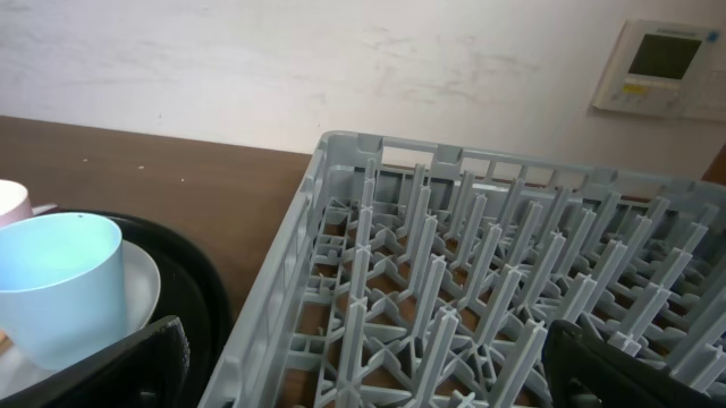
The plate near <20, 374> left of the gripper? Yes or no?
Yes

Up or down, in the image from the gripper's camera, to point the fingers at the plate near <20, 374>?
down

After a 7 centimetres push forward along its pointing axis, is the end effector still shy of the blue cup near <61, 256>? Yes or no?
Yes

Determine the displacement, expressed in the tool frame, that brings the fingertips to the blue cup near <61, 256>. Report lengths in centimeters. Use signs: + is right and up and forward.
[-20.9, -6.9, 14.3]

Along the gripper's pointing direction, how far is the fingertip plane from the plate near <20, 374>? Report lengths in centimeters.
9.8

